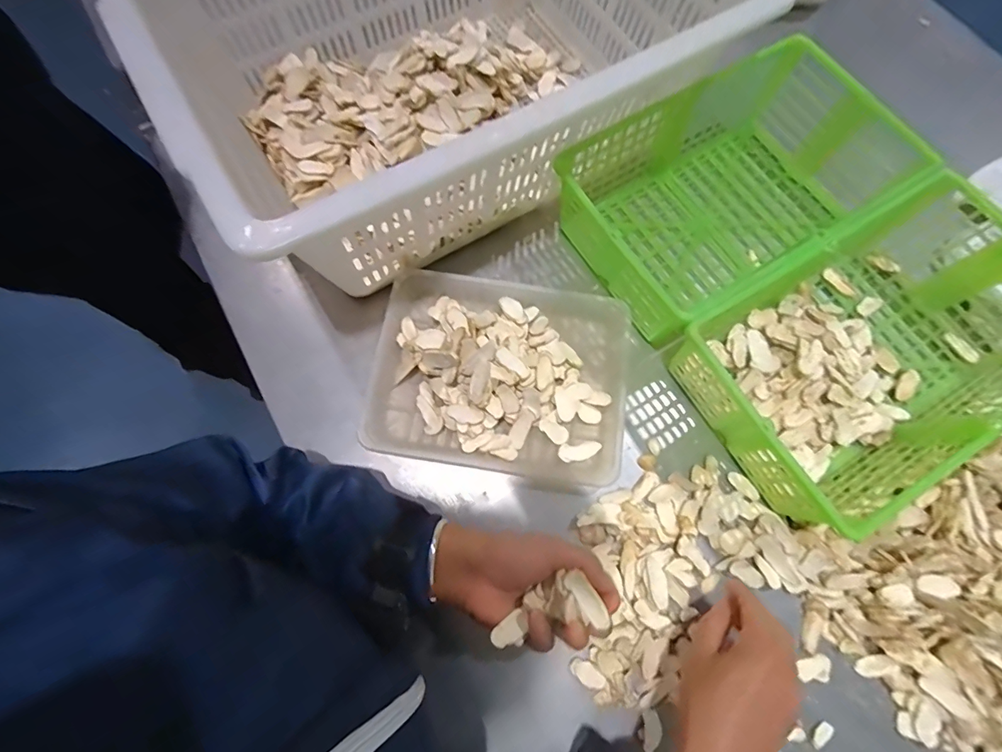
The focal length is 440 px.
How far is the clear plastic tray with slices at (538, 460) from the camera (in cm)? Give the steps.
Edges: (373, 359), (626, 400)
Physical size ≈ 26.3 cm
Size in pixels = sqrt((626 - 373)^2 + (400 - 359)^2) = 256 px
Distance = focal length * physical size / size in pixels = 440 * 26.3 / 256 = 45.2 cm
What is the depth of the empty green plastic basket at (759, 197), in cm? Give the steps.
Edges: (588, 267), (866, 89)
Physical size ≈ 36.9 cm
Size in pixels = sqrt((866 - 588)^2 + (267 - 89)^2) = 330 px
Distance = focal length * physical size / size in pixels = 440 * 36.9 / 330 = 49.2 cm
